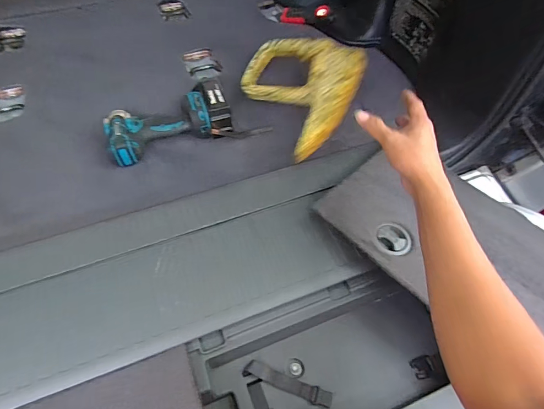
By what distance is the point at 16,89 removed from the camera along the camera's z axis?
805mm

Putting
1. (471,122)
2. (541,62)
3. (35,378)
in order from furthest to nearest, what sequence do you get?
(471,122)
(541,62)
(35,378)

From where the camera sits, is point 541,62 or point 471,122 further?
point 471,122

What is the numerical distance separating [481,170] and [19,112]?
40.22 inches

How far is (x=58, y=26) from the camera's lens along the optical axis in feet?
3.164

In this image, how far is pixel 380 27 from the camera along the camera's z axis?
89.1 centimetres

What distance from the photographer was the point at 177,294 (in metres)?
0.518

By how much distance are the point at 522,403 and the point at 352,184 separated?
392 millimetres

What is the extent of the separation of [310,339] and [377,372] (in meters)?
0.105

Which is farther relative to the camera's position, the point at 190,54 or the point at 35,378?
the point at 190,54

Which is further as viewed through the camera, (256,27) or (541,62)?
(256,27)

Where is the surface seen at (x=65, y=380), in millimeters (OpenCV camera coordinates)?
(-275, 233, 453)

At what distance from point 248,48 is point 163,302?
2.298 feet

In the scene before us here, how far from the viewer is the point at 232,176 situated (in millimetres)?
701

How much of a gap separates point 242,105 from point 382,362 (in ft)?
1.827

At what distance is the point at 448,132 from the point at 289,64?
0.396 meters

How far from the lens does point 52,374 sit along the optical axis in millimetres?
459

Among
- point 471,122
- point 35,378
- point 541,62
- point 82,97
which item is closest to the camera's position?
point 35,378

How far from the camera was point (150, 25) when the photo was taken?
1.002 metres

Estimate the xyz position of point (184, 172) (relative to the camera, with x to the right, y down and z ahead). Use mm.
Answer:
(-176, -65, 679)

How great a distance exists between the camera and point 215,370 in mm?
531

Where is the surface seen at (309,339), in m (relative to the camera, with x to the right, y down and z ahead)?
(0.058, 0.215, 0.558)

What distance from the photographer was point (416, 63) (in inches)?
32.46
